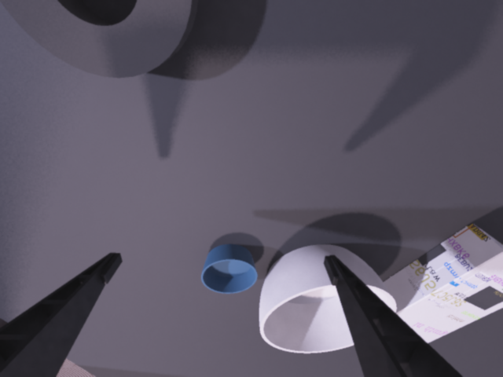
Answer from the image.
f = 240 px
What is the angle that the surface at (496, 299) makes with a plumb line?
approximately 90°
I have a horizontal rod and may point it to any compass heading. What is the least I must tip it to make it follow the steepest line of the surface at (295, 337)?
approximately 85°
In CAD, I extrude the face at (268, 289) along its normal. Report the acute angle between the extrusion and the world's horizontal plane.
approximately 11°
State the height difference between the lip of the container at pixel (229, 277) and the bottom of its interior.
approximately 1.3 cm
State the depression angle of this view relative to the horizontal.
approximately 55°
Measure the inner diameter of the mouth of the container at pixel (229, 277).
approximately 4.0 cm
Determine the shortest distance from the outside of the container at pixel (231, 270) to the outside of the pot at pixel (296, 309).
approximately 0.9 cm
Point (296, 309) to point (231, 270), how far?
approximately 8.6 cm
